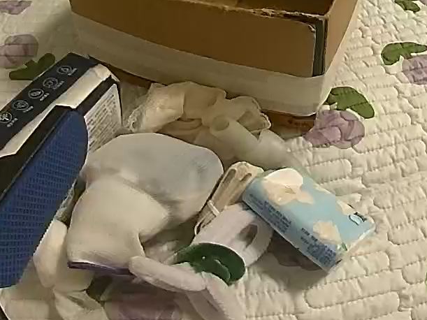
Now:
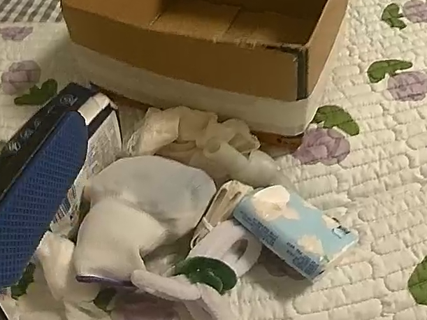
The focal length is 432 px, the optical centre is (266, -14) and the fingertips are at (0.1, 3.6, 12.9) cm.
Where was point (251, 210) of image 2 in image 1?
[262, 193]
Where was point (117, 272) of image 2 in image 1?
[113, 259]
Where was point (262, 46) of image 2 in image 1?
[279, 15]
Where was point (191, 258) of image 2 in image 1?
[196, 245]
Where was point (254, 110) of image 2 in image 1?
[265, 86]
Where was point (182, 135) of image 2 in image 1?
[187, 113]
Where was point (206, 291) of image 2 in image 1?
[212, 281]
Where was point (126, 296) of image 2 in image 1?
[122, 286]
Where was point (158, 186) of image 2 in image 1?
[161, 165]
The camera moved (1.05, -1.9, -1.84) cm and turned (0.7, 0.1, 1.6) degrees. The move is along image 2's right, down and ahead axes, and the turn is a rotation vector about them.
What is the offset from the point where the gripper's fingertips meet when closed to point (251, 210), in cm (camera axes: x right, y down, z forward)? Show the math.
Match in image 1: (262, 193)
Lens distortion: too large to triangulate
Depth by eye: about 24.8 cm
Right of the camera: about -1.0 cm
Down from the camera: about 14.3 cm
Offset = (right, down, depth) - fingertips = (-1.0, 14.3, 24.8) - (0.1, 3.6, 12.9) = (-1.1, 10.7, 11.9) cm
Between the fingers? no
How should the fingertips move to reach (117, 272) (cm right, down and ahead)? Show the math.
Match in image 1: (113, 259)
Lens distortion: too large to triangulate
Depth by eye: about 20.6 cm
Right of the camera: about -9.0 cm
Down from the camera: about 17.3 cm
Offset = (right, down, depth) - fingertips = (-9.0, 17.3, 20.6) - (0.1, 3.6, 12.9) = (-9.1, 13.7, 7.7) cm
Between the fingers? no
